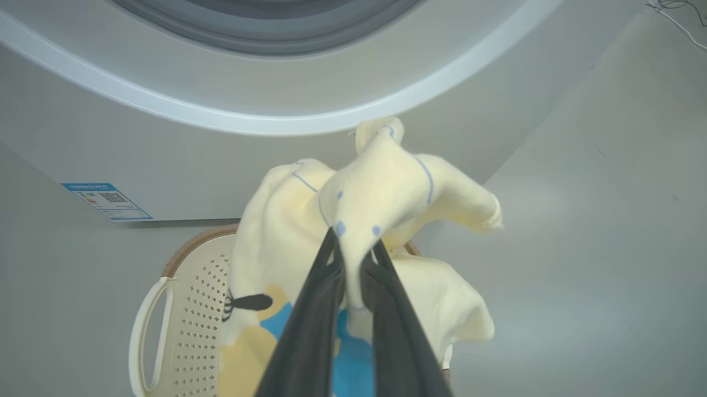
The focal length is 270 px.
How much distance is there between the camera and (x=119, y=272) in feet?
1.381

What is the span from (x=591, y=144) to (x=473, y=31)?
0.677 m

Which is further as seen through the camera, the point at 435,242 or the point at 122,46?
the point at 435,242

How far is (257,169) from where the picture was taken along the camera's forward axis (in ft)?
1.103

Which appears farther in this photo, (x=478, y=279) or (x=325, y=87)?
(x=478, y=279)

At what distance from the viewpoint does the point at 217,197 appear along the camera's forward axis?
39.0 cm

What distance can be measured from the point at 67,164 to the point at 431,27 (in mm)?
408

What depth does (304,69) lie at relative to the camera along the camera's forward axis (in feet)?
0.793

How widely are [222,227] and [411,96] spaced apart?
25.5 centimetres

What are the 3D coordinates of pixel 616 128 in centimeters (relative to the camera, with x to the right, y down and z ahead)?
(71.9, -17.4, 71.0)

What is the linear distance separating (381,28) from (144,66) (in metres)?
0.200

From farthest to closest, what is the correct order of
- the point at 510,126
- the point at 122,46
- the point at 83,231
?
1. the point at 83,231
2. the point at 510,126
3. the point at 122,46

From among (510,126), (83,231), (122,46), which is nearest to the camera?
(122,46)

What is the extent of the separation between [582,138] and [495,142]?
537 mm

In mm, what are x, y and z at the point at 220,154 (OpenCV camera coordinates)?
(-150, -42, 303)

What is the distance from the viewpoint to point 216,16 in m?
0.196

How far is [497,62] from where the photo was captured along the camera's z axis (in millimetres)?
227

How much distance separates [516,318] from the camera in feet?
1.430

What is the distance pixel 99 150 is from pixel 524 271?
637 mm

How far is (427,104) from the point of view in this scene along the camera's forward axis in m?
0.263

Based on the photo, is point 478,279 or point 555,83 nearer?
point 555,83

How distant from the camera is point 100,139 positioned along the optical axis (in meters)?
0.263

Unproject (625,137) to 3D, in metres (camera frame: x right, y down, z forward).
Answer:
(0.735, -0.147, 0.698)
